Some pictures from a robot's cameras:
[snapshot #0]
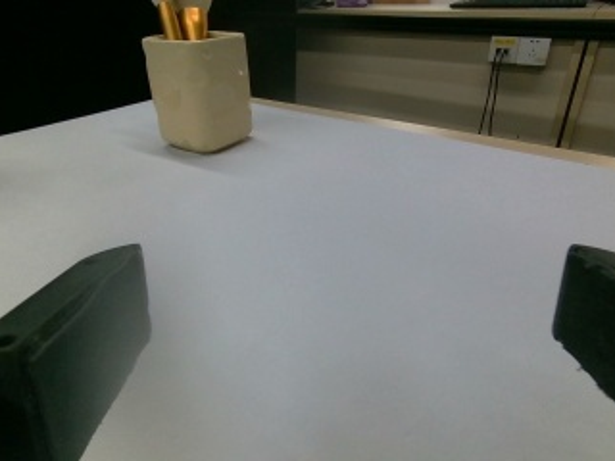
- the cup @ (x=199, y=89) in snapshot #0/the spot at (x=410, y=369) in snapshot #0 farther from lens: The cup @ (x=199, y=89) in snapshot #0.
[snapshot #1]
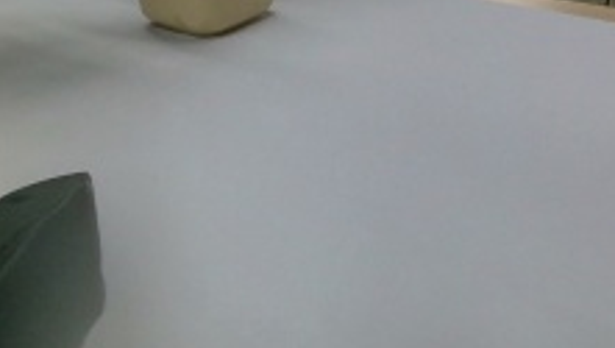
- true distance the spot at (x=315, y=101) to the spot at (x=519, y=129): 109mm.
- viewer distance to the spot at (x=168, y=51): 412mm.
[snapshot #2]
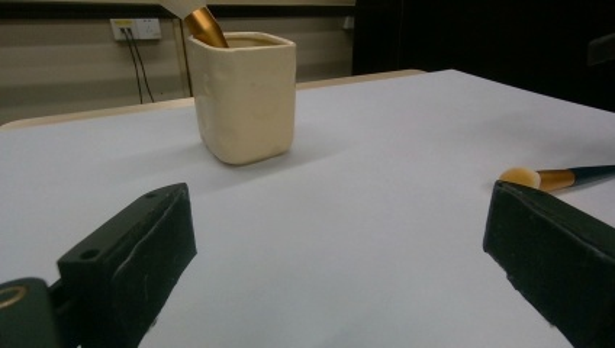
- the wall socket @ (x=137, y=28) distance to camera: 1233mm.
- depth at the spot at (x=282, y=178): 290mm.
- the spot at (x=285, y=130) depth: 310mm.
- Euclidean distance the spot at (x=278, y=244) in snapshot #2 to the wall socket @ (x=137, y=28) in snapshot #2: 1360mm.
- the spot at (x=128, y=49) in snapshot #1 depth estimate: 423mm.
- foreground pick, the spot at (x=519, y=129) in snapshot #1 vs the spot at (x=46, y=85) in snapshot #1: The spot at (x=519, y=129) in snapshot #1.
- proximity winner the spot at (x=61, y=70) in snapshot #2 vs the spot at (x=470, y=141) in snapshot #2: The spot at (x=470, y=141) in snapshot #2.
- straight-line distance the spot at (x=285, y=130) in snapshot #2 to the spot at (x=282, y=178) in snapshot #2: 52mm.
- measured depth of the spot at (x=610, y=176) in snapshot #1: 255mm.
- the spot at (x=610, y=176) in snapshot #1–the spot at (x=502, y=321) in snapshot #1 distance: 104mm.
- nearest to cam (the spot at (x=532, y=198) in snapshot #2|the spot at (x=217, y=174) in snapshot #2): The spot at (x=532, y=198) in snapshot #2.
